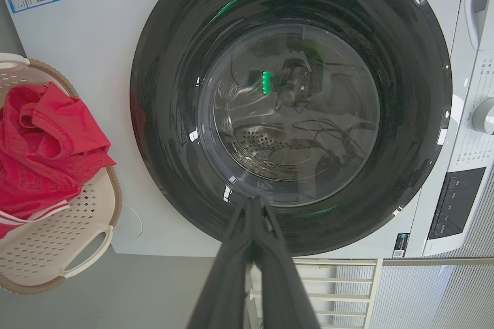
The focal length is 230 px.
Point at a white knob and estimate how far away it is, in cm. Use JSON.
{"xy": [492, 115], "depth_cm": 31.4}
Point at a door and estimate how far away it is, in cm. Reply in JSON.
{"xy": [171, 55], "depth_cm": 29.9}
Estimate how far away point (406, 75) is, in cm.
28.3
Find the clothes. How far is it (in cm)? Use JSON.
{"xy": [34, 153], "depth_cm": 25.7}
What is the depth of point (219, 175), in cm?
41.1
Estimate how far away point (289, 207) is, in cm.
40.4
